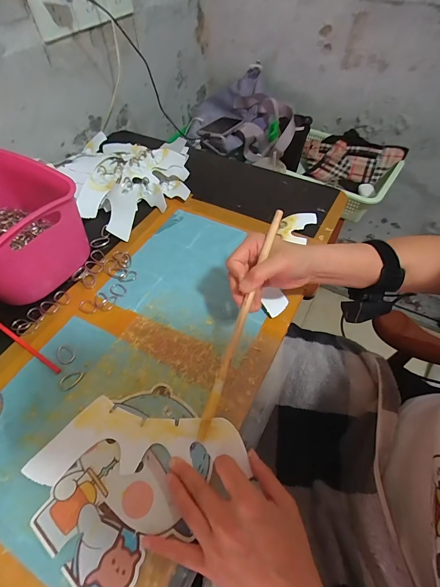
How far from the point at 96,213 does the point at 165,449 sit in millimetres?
443

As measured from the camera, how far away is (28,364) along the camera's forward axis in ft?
1.268

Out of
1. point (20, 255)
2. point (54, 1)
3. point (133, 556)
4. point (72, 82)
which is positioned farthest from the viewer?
point (72, 82)

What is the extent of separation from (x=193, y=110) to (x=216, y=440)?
1.075 metres

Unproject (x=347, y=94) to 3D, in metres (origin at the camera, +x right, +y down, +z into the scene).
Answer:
(0.402, -0.625, 0.939)

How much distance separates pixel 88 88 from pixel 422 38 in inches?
32.03

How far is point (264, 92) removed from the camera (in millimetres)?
853

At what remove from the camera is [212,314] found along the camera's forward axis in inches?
16.92

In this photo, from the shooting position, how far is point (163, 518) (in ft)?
0.944

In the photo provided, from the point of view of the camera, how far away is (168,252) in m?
0.506

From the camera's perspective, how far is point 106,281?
1.539 feet

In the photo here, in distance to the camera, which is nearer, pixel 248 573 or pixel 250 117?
pixel 248 573

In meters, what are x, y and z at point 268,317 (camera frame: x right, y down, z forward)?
(0.069, 0.034, 0.425)

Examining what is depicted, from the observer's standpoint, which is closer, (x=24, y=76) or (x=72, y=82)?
(x=24, y=76)

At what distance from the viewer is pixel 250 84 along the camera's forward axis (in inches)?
33.96

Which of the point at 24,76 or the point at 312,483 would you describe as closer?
the point at 312,483

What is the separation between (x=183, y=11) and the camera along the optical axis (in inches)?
31.58

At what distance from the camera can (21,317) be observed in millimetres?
430

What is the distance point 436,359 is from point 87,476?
52.2 cm

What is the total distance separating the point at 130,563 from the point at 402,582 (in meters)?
0.277

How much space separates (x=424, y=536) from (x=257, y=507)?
226 millimetres

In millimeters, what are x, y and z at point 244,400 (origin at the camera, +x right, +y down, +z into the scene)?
(29, 129, 358)

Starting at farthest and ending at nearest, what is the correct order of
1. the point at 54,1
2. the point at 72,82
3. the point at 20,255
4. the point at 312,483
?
1. the point at 72,82
2. the point at 54,1
3. the point at 312,483
4. the point at 20,255
